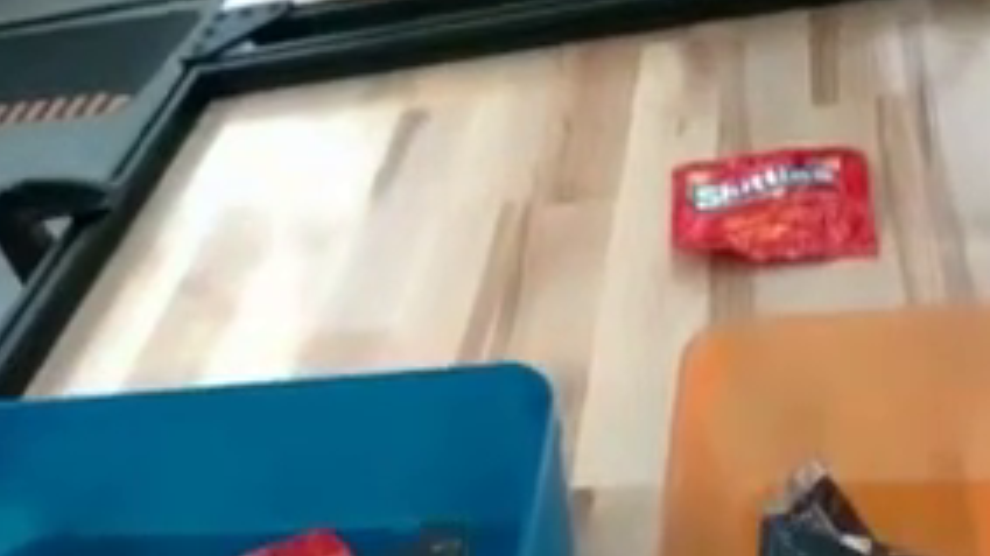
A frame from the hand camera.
Question: I need the width of the red candy packet seen at <771, 208>. I need it in cm.
Answer: roughly 8.2 cm

Question: Using depth, how far is the blue bin seen at <26, 512> from the orange bin seen at <981, 417>? I need it in cm.
Answer: roughly 35.1 cm

Question: Which is the far one, the orange bin seen at <981, 417> or the blue bin seen at <26, 512>?
Answer: the blue bin

